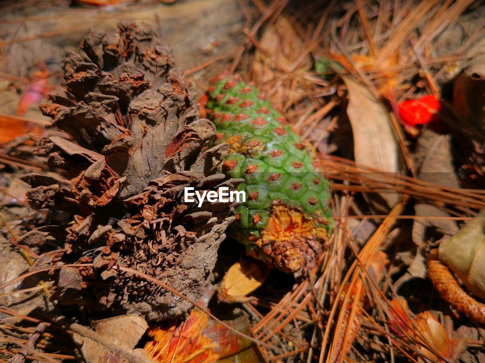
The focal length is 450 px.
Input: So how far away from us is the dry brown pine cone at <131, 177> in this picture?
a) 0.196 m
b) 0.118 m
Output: b
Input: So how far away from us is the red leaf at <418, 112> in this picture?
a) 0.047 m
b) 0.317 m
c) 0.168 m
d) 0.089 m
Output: c
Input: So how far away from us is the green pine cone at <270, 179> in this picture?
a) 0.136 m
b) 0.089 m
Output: a
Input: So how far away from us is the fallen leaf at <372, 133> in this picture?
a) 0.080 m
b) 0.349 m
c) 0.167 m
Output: c
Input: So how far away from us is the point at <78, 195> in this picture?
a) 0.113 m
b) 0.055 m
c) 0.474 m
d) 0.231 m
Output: a
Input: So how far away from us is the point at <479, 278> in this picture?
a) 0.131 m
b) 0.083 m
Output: a
